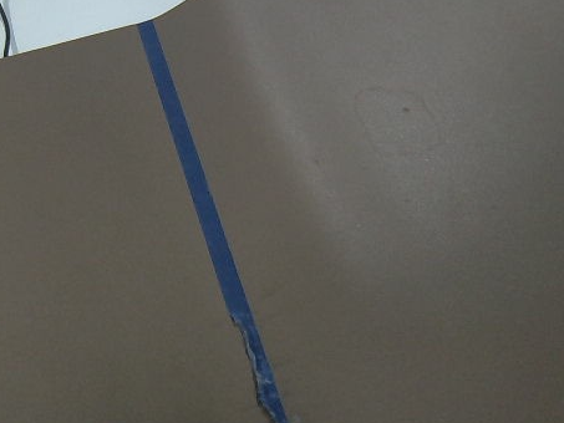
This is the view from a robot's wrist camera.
(1) How far does pixel x=194, y=120 lie from the point of view of this shot?
a. 321 mm
b. 200 mm
Solution: a. 321 mm
(2) Please tell me the depth of pixel x=217, y=329 as seen from the camera.
a. 549 mm
b. 1141 mm
c. 264 mm
Solution: c. 264 mm
(3) Tell me the distance from the viewpoint to pixel x=146, y=334.
a. 262 mm
b. 414 mm
Solution: a. 262 mm
(4) Please report the distance between the lens and pixel x=437, y=249.
a. 593 mm
b. 1236 mm
c. 284 mm
d. 2579 mm
Solution: c. 284 mm
(5) From where this photo was taken, how far away is pixel x=162, y=343?
a. 105 mm
b. 260 mm
c. 410 mm
d. 165 mm
Solution: b. 260 mm
(6) What's the z-distance of pixel x=228, y=224 from the camera?
a. 290 mm
b. 442 mm
c. 190 mm
Solution: a. 290 mm
(7) If you stretched a string from pixel x=162, y=343 straight to pixel x=437, y=249, how long would it be?
a. 54 mm
b. 34 mm
c. 86 mm
d. 138 mm
Solution: d. 138 mm
